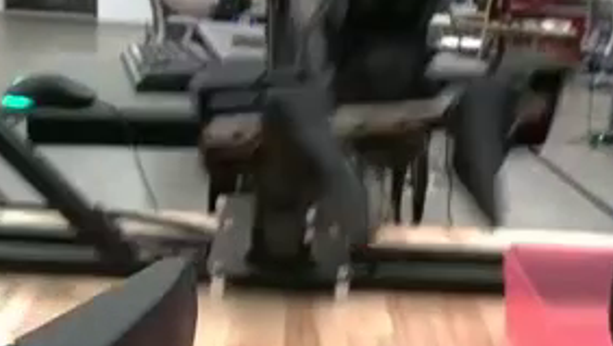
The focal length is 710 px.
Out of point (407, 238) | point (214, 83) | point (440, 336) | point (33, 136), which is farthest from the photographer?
point (33, 136)

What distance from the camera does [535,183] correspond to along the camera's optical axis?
155.14 inches

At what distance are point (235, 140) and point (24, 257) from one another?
36.3 centimetres

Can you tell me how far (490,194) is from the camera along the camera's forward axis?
0.30 meters

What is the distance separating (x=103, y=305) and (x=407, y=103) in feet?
0.89

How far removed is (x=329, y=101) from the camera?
1.064 ft

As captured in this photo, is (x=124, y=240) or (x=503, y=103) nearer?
(x=503, y=103)

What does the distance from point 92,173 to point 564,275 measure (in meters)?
0.69

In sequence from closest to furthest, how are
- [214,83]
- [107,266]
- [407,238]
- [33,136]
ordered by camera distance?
[214,83], [107,266], [407,238], [33,136]

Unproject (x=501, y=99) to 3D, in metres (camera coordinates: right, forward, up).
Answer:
(0.092, 0.328, 0.035)

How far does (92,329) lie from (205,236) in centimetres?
62.0

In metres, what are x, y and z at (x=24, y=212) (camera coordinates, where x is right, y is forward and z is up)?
(-0.287, 0.733, -0.040)

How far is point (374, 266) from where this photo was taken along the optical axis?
0.65 meters

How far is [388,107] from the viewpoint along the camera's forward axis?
340 millimetres

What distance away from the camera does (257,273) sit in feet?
2.03

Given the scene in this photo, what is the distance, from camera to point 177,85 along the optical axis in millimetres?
1149

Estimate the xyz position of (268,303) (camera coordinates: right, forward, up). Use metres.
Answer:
(-0.032, 0.604, -0.111)

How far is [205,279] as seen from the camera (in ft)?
2.07

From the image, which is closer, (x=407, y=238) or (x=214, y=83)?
(x=214, y=83)

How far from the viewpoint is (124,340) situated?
0.08 m

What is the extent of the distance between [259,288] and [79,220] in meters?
0.17

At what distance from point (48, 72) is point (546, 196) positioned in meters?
3.17

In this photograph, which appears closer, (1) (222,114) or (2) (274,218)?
(1) (222,114)
